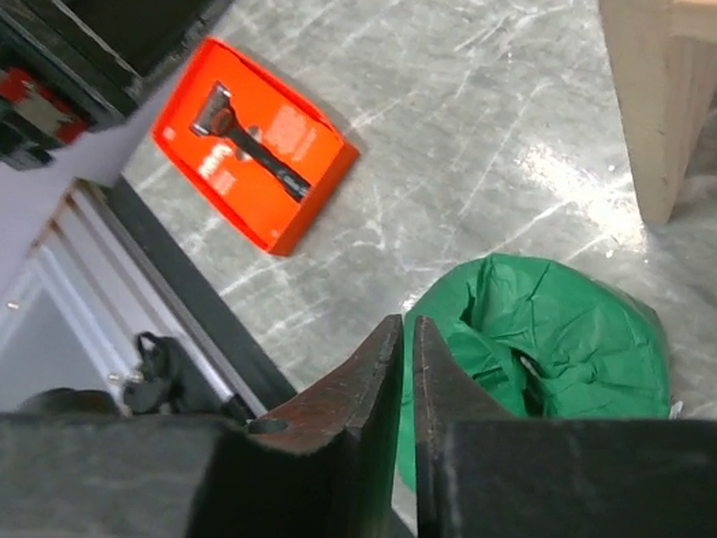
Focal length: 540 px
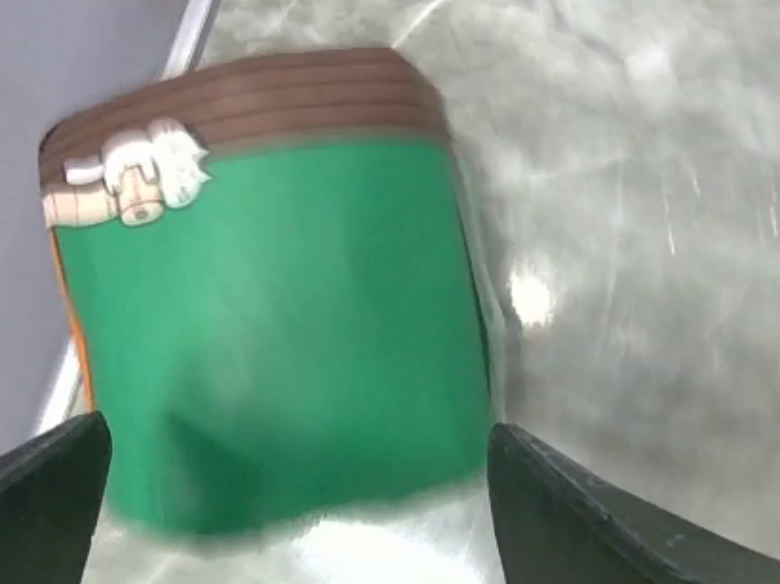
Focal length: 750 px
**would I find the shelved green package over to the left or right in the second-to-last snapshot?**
Right

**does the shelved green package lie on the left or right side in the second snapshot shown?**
Left

